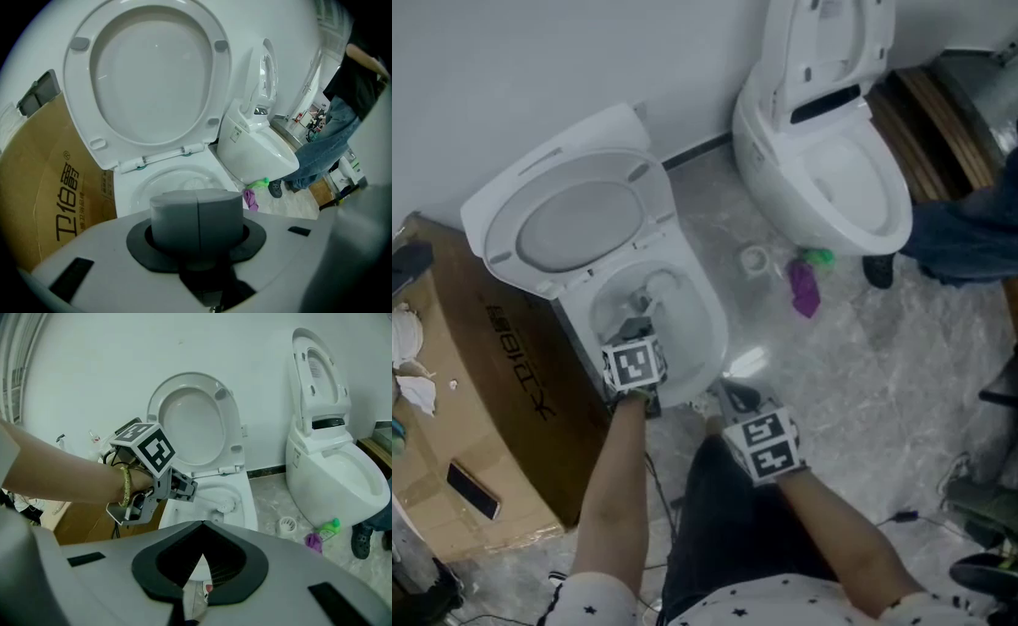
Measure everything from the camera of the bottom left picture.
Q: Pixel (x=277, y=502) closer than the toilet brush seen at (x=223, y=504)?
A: no
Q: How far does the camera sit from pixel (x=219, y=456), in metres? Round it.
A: 0.43 m
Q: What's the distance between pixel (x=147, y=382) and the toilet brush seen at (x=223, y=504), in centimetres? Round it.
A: 81 cm
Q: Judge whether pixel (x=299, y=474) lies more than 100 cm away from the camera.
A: no
